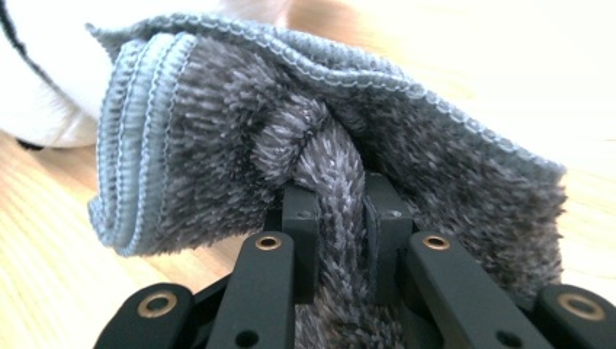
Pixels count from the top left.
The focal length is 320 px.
> Where along the depth axis is the cloth at 326,167, counting from the camera?
The depth is 3.3 inches.
> Estimate how far from the lens the point at 552,23 is.
I'd say 7.0 inches.
> If I'm looking through this camera, how far away is the point at 333,117?
Maybe 3.4 inches.
> Is the point at 419,179 or the point at 134,271 the nearer one?
The point at 419,179, I think.
> what depth is the point at 500,125 at
6.2 inches from the camera.
> Measure the cloth at 326,167 to the point at 238,259, straight line.
1.3 inches or so.
> In the actual world, the point at 119,102 is how far from the point at 419,179?
3.2 inches or so.
